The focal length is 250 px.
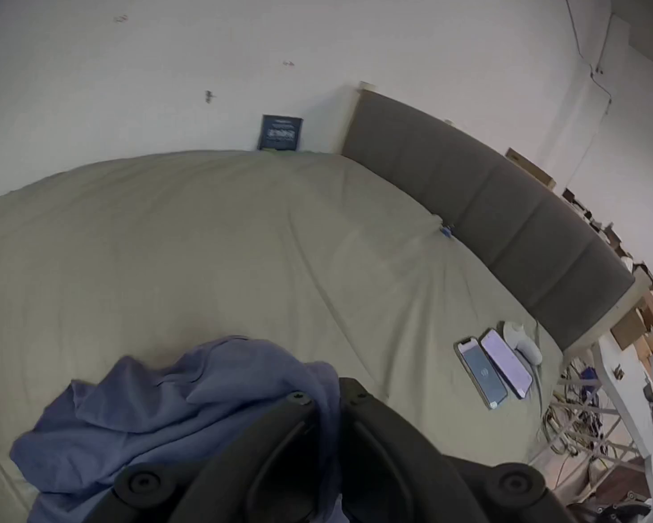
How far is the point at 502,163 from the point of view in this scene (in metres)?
0.537

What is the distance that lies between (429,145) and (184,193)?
2.307ft

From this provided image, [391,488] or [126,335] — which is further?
[126,335]

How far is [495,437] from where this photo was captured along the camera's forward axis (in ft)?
0.952

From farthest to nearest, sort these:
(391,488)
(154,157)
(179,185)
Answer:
(154,157)
(179,185)
(391,488)

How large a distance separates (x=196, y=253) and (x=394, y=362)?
1.214 feet

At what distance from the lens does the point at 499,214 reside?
0.566 meters

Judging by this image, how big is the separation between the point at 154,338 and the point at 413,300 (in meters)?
0.436

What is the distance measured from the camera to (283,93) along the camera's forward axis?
83.5cm

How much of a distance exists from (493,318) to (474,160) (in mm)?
426

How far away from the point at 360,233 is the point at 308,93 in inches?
27.83

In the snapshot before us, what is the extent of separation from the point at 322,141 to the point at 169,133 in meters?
0.659

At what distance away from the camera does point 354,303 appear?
41.9 centimetres

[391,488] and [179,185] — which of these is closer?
[391,488]

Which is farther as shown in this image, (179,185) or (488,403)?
(179,185)

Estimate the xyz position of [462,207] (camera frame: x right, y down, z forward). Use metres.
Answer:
(0.388, -0.156, 0.651)

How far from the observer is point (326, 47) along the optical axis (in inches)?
30.19

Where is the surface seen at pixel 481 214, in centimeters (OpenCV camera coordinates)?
(42.5, -13.4, 60.8)

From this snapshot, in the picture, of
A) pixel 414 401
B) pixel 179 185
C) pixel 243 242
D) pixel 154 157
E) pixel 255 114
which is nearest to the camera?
pixel 414 401

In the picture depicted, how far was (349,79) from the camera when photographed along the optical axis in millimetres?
923

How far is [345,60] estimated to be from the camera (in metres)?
0.844

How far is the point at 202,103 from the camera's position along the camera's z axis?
2.291ft

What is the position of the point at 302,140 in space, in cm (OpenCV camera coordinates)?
(-10.7, -53.2, 103.0)
